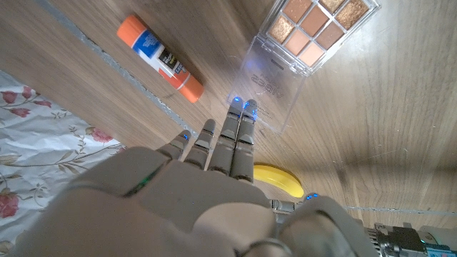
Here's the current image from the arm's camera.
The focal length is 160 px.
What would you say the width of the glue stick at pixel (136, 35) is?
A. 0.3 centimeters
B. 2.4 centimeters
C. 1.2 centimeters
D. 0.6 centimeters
B
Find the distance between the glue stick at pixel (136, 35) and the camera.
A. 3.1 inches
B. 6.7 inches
B
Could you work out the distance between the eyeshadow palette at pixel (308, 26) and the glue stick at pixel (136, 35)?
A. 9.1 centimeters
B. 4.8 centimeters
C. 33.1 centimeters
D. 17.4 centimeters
D
